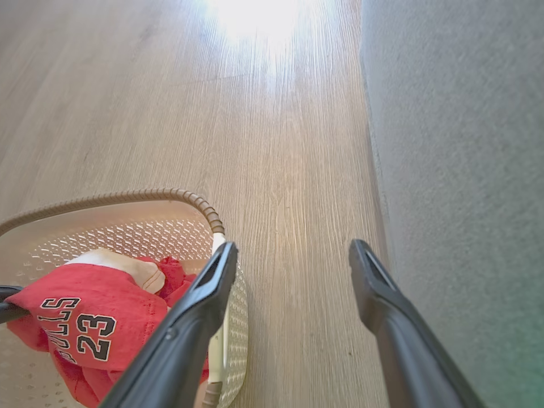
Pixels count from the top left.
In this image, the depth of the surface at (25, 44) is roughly 859 mm.
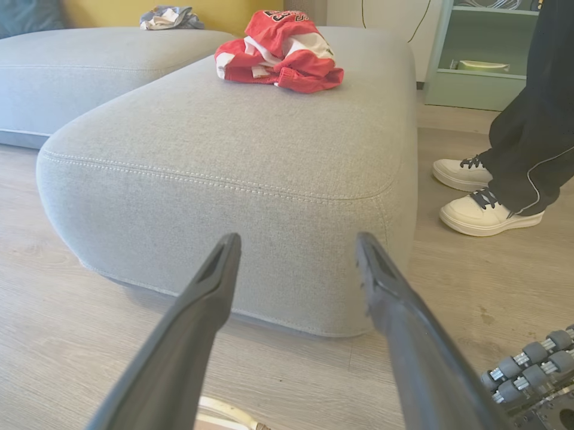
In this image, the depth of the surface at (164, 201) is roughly 366 mm.
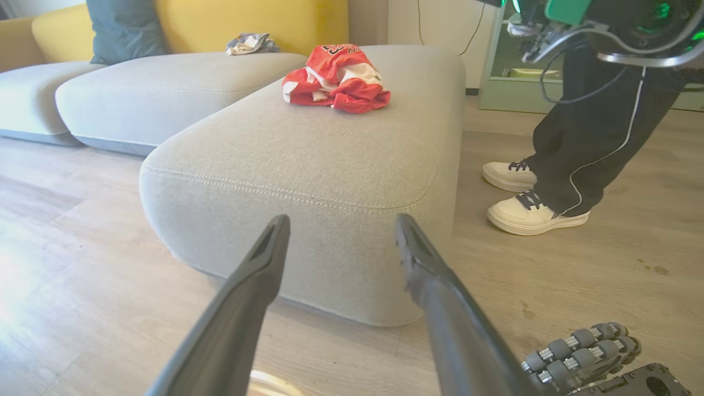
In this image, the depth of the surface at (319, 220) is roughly 360 mm.
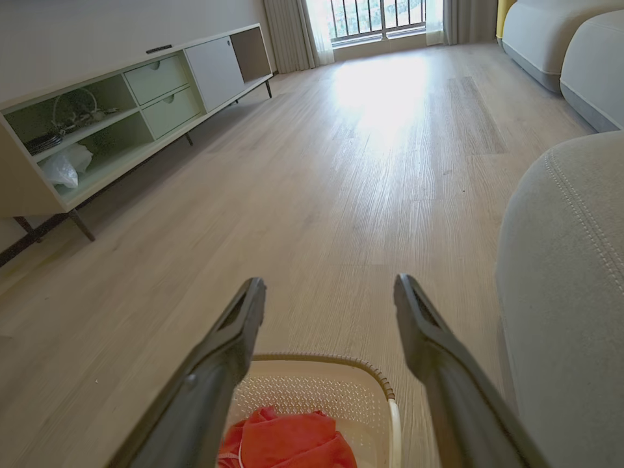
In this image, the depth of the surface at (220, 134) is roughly 2040 mm.
